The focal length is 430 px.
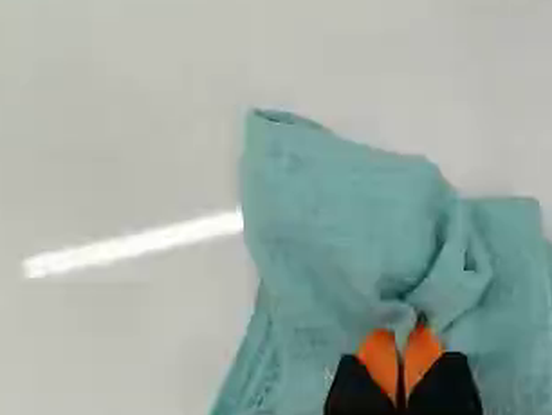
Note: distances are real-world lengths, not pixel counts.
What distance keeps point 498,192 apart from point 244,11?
0.167 m

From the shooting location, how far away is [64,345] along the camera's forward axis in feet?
0.832

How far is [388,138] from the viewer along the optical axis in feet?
0.746

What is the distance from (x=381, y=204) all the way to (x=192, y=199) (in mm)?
102

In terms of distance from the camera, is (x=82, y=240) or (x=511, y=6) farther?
(x=82, y=240)

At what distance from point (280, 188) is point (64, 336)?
0.138 m

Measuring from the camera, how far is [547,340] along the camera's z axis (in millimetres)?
164

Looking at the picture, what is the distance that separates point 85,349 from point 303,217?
13.6cm

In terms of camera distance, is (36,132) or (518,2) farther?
(36,132)

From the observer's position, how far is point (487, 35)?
0.222 meters

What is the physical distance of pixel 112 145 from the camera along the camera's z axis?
0.266 metres

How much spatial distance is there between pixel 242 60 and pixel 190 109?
0.038 m

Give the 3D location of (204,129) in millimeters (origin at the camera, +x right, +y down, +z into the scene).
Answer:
(-35, -40, 254)

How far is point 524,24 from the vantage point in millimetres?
218

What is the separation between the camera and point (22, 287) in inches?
10.42

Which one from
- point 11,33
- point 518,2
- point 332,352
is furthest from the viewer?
point 11,33

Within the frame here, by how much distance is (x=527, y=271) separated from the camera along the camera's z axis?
175mm

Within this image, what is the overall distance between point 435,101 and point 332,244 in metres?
0.097

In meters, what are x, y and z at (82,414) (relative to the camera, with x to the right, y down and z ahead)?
(-0.098, 0.108, 0.245)

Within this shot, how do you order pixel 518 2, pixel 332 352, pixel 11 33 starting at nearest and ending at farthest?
pixel 332 352 → pixel 518 2 → pixel 11 33

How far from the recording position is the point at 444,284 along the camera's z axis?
180 mm

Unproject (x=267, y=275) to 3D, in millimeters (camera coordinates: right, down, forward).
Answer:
(-3, 32, 211)
